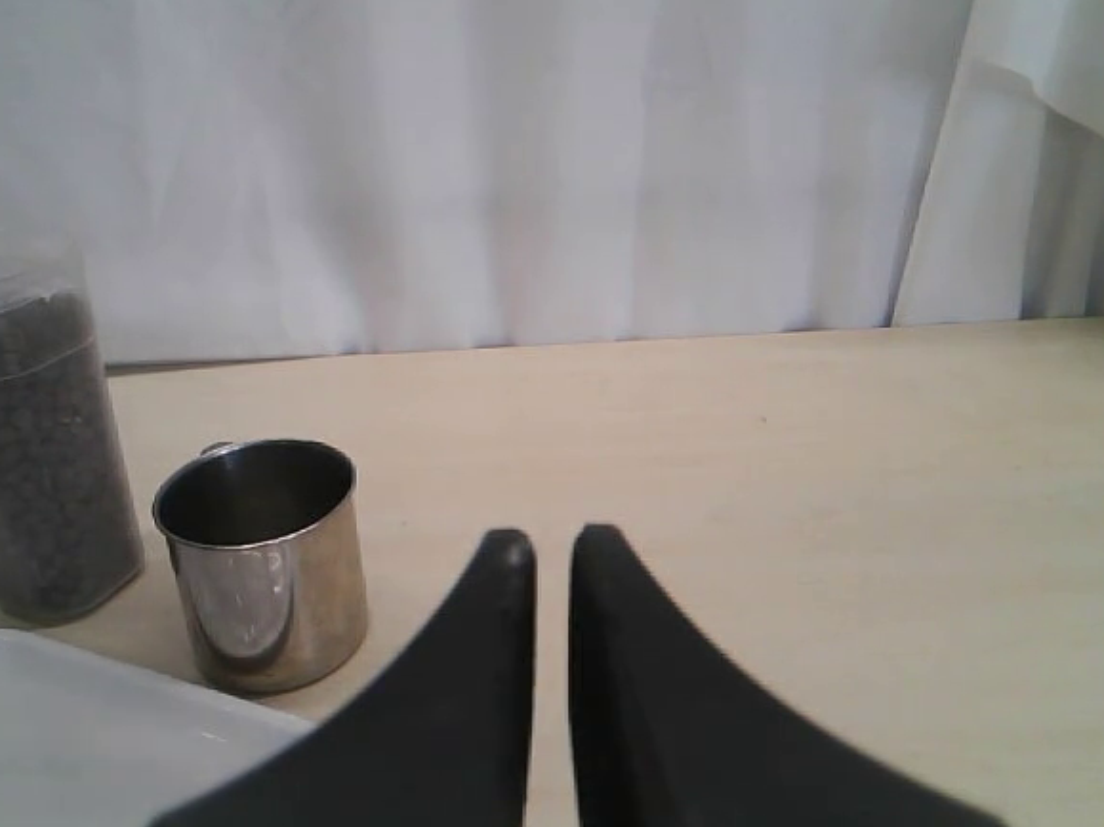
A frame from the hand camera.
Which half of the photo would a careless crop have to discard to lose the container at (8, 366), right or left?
left
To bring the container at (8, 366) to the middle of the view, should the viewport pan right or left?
left
